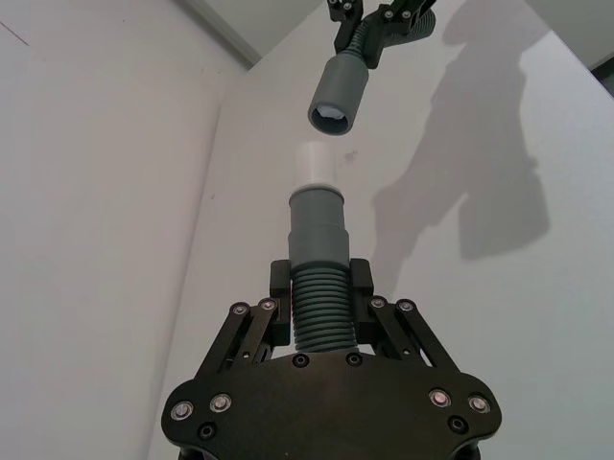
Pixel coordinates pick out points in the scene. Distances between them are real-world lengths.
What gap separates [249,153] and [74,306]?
0.348 m

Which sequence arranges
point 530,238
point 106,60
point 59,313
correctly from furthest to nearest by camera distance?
point 106,60 > point 59,313 > point 530,238

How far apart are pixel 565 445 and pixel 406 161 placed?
0.284 meters

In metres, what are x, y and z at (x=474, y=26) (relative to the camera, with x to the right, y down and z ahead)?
(0.202, -0.242, 0.457)

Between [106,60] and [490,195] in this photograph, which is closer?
[490,195]

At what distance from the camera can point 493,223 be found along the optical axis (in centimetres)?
29.9

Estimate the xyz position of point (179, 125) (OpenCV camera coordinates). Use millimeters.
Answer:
(-257, -198, 751)

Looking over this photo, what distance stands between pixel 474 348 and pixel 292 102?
519 millimetres

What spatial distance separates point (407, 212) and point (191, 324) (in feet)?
0.991

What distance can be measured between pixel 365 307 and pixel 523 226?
195 mm

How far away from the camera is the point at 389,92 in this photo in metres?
0.503

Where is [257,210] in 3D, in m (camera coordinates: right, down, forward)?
(-0.074, -0.020, 0.552)

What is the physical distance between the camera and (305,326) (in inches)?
5.99

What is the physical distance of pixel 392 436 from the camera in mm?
92

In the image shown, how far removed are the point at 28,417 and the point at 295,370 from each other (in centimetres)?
41.7

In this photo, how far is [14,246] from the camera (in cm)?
45.3

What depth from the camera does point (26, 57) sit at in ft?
1.827

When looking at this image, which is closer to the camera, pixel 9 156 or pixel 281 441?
pixel 281 441

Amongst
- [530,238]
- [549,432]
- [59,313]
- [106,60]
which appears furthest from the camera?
[106,60]

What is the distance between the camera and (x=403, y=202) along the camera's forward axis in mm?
375

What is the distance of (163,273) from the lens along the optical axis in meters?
0.588

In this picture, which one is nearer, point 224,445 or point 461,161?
point 224,445

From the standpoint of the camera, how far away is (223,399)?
103 millimetres
